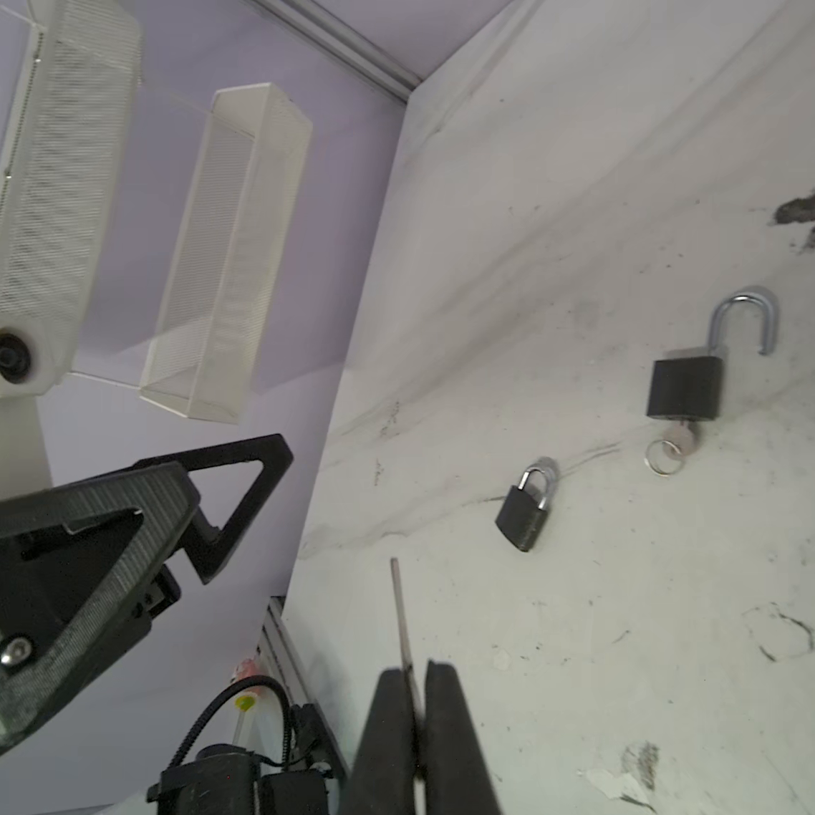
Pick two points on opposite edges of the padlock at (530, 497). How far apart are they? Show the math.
Actual span ~ 5.7 cm
Edges: (510, 541), (549, 458)
Apparent span = sqrt((549 - 510)**2 + (541 - 458)**2) = 92 px
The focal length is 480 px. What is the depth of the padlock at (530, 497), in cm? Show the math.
Depth = focal length * actual span / apparent span = 480 * 5.7 / 92 = 29.7 cm
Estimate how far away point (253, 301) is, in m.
0.513
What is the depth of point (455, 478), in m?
0.396
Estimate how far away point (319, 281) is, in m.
0.681
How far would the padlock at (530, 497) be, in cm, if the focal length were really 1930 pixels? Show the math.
Depth = focal length * actual span / apparent span = 1930 * 5.7 / 92 = 119.6 cm
